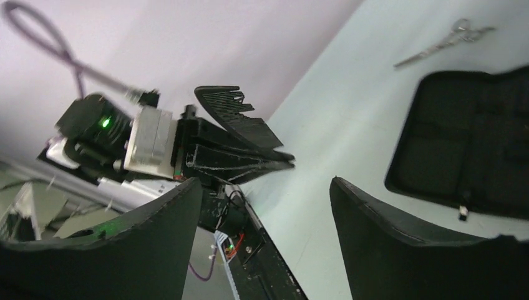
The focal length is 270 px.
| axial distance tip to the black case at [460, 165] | 0.13 m. |
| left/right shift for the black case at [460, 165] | 0.26 m to the right. |
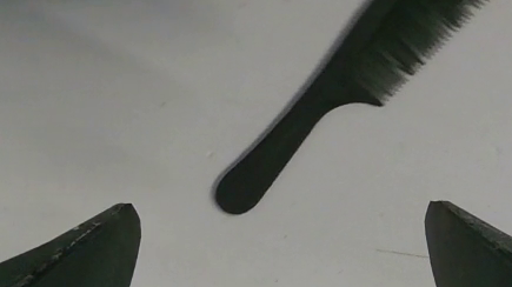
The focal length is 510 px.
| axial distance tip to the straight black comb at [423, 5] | 0.10 m. |
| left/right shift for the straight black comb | 0.06 m to the right. |
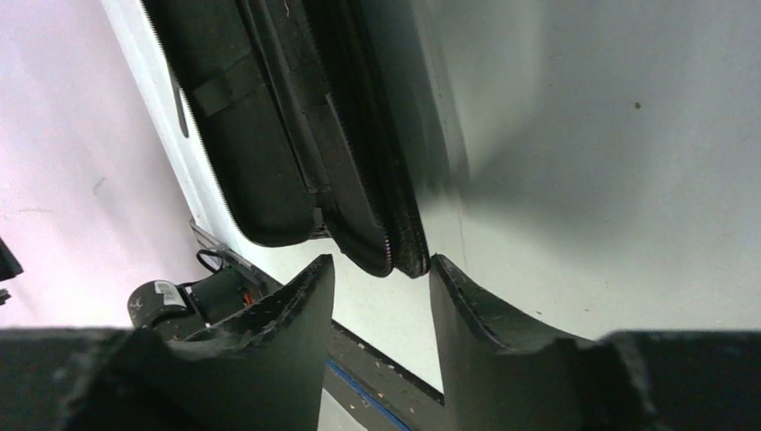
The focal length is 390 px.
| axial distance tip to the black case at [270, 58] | 0.11 m. |
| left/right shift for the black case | 0.06 m to the left. |
